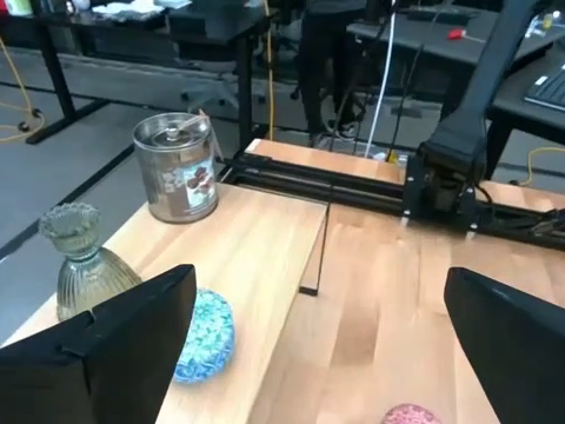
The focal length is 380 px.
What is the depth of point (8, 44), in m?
3.783
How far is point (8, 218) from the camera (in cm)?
187.9
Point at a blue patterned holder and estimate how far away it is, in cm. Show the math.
Position in the image: (207, 346)
Edge pixels: (197, 382), (222, 297)
Size in the image = √((222 − 197)² + (382 − 297)²) = 89 px
Real size ≈ 5.8 cm
Distance from the camera = focal length × real size / size in the image = 380 × 5.8 / 89 = 24.8 cm
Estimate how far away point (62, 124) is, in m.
2.654
